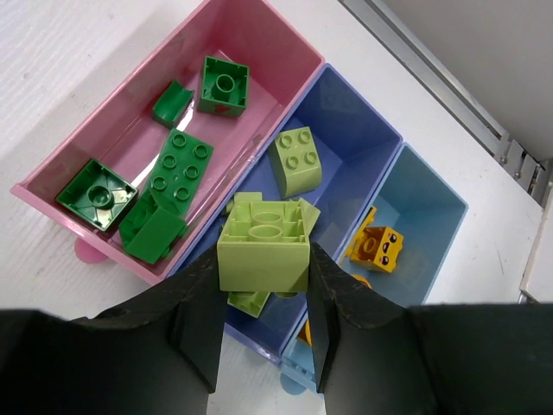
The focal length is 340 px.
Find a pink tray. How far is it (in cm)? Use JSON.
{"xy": [244, 32], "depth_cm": 22.6}
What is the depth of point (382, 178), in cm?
22.0
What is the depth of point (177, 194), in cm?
22.5
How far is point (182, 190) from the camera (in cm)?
22.6
